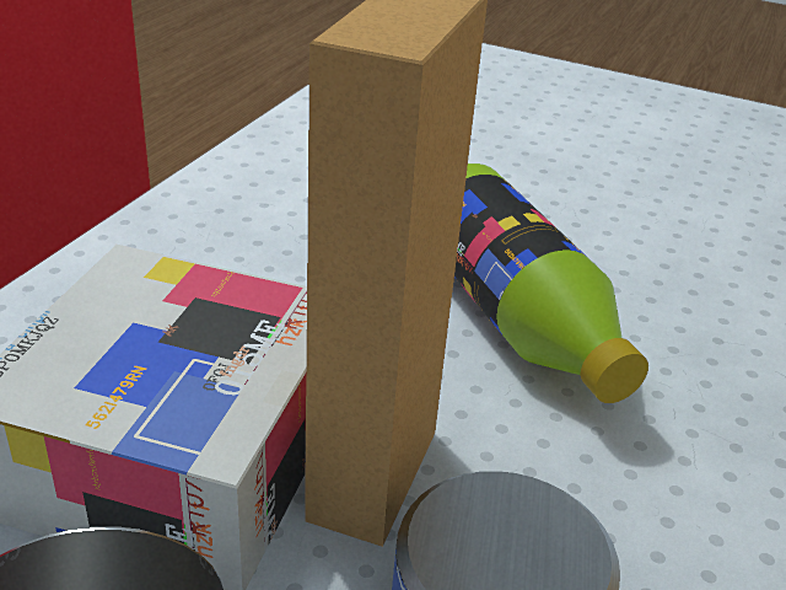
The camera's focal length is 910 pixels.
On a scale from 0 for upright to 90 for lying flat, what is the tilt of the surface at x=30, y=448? ~0 degrees
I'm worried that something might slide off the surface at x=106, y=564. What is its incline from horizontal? ~13 degrees
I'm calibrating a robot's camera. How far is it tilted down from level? ~35 degrees
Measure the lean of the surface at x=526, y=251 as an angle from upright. ~65 degrees
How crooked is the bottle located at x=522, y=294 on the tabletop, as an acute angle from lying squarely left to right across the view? ~67 degrees
